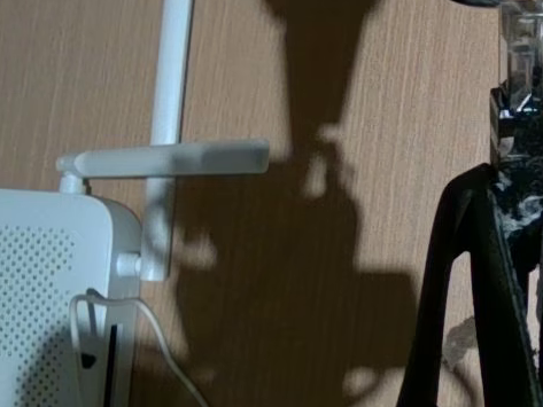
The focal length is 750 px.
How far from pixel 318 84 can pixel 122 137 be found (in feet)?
0.385

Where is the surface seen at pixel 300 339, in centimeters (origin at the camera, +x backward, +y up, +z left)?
(-41.0, -7.4, -1.6)

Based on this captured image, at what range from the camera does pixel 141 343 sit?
43.7 cm

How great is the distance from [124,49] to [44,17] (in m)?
0.056

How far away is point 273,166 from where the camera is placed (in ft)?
1.401

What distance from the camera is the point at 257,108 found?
435 millimetres

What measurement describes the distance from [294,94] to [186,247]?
0.104 metres

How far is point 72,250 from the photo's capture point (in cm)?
42.0

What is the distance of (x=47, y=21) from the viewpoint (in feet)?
1.591

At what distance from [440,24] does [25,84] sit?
0.245 metres

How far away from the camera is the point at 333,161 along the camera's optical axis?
0.416 m

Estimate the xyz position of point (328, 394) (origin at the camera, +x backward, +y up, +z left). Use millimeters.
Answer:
(-401, -103, -31)

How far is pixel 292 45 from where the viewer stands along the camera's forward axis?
43.3 centimetres

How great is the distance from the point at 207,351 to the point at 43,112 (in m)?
0.171

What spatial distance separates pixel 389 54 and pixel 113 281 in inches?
7.47

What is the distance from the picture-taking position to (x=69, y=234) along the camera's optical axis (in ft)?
1.385

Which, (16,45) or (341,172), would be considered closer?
(341,172)

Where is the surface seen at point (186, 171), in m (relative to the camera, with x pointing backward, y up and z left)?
(-0.431, 0.017, 0.044)

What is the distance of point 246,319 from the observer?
1.381 ft

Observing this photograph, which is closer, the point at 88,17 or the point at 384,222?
the point at 384,222
